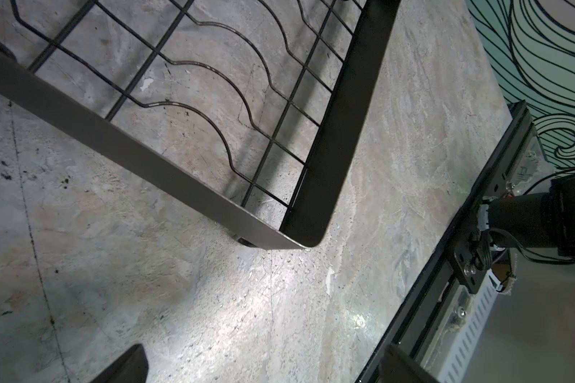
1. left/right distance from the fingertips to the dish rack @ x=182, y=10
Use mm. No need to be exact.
left: 57
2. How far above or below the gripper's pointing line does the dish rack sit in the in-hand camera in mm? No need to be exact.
up: 132
